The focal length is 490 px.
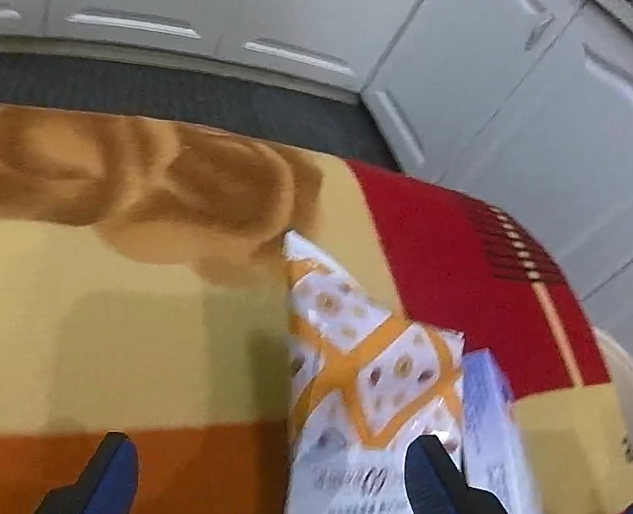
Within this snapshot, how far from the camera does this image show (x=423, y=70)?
121.1 centimetres

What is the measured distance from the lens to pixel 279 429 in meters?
0.164

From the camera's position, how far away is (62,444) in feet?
0.416

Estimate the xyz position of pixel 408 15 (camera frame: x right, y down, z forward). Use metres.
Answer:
(0.266, -0.680, 1.244)

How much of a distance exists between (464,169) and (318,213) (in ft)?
3.033

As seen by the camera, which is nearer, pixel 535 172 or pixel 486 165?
pixel 535 172

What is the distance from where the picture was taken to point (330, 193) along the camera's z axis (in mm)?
260

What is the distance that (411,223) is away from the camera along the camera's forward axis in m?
0.280

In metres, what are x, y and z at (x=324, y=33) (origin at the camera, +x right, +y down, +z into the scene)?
(0.032, -0.614, 1.245)

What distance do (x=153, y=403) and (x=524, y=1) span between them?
111.7 cm

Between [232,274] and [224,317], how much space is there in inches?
0.86

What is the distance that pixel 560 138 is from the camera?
0.856m

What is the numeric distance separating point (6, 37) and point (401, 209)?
45.86 inches

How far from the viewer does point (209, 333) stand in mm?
176

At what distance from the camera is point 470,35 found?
106.4 centimetres

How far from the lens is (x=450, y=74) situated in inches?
44.49

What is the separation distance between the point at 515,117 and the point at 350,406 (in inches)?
38.50

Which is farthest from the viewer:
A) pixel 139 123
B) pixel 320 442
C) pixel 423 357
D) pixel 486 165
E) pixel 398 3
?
pixel 398 3

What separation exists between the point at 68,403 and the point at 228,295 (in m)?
0.076

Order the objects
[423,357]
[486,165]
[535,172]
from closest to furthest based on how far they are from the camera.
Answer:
[423,357], [535,172], [486,165]

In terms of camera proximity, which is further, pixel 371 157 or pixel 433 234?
pixel 371 157

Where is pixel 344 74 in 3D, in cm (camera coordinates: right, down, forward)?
(8.8, -53.5, 136.6)

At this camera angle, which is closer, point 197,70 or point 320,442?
point 320,442
